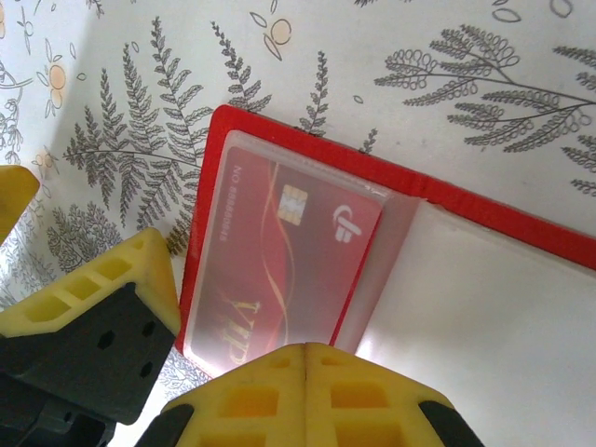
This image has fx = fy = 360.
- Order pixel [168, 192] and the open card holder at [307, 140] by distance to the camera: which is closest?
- the open card holder at [307, 140]
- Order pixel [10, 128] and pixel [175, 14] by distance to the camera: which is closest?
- pixel [175, 14]
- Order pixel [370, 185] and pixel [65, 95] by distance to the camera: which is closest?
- pixel [370, 185]
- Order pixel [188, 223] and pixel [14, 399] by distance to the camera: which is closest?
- pixel [14, 399]
